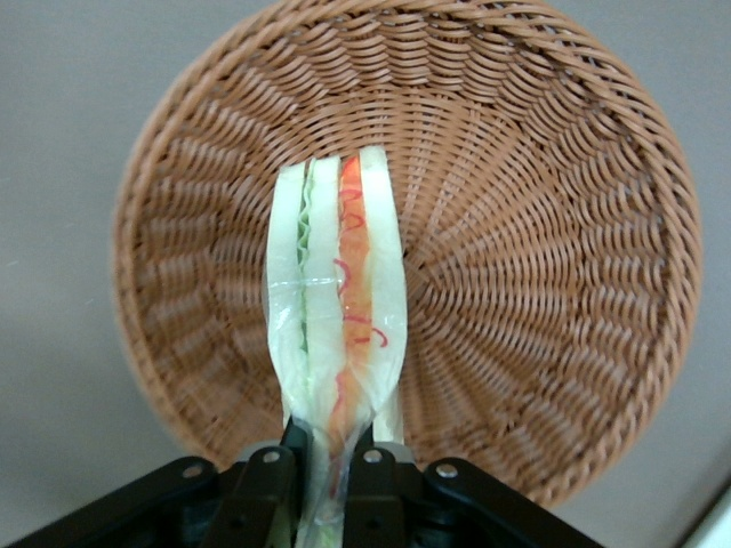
Operator: What's the spatial distance between the surface at (517, 381) and the surface at (35, 343)?
A. 1.356 metres B. 0.154 metres C. 0.318 metres D. 0.657 metres
Robot: C
Operator: Does the surface at (35, 343) lie beyond 0.5 metres of the camera?
A. Yes B. No
Robot: B
Operator: In this picture, how far from the camera is the surface at (63, 289)?
A. 0.288 metres B. 0.449 metres
Robot: A
Operator: Please report the distance between the lens and the surface at (205, 297).
A. 0.539 metres B. 0.268 metres
Robot: B
Operator: In this picture, how far from the camera is the surface at (517, 381)?
A. 0.580 metres B. 0.271 metres
Robot: B
Operator: Next: the surface at (601, 411) or the surface at (257, 361), which is closer to the camera?
A. the surface at (601, 411) B. the surface at (257, 361)
Robot: A
Operator: What depth does the camera see the surface at (133, 331) at?
A. 0.235 metres B. 0.149 metres
Robot: A
